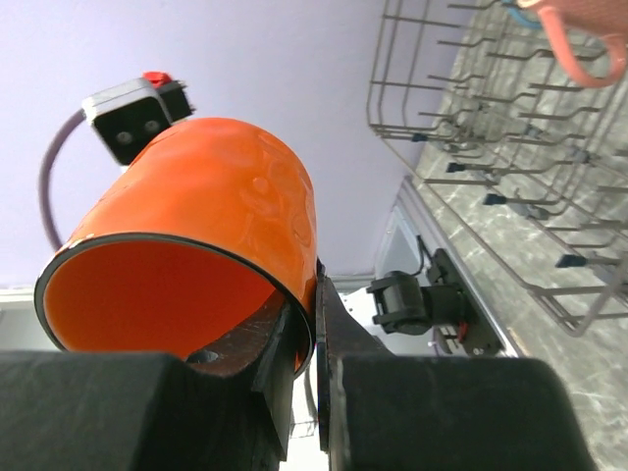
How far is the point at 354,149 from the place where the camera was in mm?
723

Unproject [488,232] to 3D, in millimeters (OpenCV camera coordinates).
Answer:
(241, -2, 555)

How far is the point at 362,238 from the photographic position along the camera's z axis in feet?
2.924

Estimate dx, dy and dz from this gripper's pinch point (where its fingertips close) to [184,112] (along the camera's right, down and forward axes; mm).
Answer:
(-83, -97, 99)

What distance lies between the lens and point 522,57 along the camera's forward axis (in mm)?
487

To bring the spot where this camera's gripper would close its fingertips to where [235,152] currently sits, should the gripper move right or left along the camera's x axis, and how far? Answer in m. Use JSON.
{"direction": "left", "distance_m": 0.024}

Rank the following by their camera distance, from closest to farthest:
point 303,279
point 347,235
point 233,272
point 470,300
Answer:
point 303,279 < point 233,272 < point 470,300 < point 347,235

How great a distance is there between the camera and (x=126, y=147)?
24.2 centimetres

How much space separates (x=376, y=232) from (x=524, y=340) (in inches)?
17.36

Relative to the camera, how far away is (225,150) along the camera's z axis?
0.129m

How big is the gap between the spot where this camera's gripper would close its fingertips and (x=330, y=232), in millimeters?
708

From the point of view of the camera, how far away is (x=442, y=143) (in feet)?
2.192

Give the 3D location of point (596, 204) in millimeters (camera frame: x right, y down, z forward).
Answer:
(281, -30, 391)

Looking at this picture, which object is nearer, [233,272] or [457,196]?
[233,272]

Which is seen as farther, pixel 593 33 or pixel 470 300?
pixel 470 300

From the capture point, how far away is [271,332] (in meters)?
0.088

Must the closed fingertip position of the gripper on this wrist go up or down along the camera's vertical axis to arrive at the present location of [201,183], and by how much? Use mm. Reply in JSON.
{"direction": "up", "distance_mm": 33}

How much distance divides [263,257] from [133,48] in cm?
57.0

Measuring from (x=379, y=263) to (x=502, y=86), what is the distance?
0.516 meters

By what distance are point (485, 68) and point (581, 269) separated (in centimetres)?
31.9

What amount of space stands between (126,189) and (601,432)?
0.491 meters

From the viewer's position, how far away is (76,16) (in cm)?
50.5

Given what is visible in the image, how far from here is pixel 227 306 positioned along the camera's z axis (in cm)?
16.4

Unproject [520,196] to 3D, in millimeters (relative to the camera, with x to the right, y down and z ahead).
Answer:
(257, -47, 495)

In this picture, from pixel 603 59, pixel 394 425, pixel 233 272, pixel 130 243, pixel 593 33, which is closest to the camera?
pixel 394 425

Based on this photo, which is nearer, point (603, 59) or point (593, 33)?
point (593, 33)

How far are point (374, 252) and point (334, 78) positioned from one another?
1.441 ft
